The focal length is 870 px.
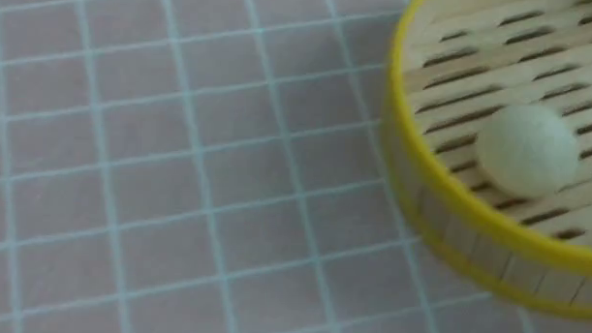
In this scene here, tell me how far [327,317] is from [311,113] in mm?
125

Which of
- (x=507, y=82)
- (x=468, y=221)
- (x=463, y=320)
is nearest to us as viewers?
(x=468, y=221)

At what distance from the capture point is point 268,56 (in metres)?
0.530

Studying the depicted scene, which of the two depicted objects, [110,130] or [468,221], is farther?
[110,130]

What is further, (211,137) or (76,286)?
(211,137)

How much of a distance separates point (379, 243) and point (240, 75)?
135mm

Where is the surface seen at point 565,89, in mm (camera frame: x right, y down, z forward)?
(151, -44, 479)

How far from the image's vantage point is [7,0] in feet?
1.804

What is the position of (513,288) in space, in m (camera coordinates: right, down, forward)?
(0.109, 0.062, 0.430)

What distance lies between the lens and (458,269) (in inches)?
17.68

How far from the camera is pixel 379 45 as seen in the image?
21.05 inches

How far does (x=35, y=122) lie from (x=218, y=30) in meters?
0.116

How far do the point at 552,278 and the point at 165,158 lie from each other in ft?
0.721

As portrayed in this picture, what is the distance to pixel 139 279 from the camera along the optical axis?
45.8 cm

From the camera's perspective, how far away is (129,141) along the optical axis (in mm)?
501

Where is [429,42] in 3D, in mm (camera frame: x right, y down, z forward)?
(77, -72, 499)

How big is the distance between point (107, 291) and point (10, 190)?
0.080 meters

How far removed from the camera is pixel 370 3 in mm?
552

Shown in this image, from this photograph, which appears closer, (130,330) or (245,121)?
(130,330)

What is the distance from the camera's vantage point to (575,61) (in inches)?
18.92

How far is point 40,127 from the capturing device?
505 millimetres

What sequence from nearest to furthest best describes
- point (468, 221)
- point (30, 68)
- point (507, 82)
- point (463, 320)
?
point (468, 221) → point (463, 320) → point (507, 82) → point (30, 68)
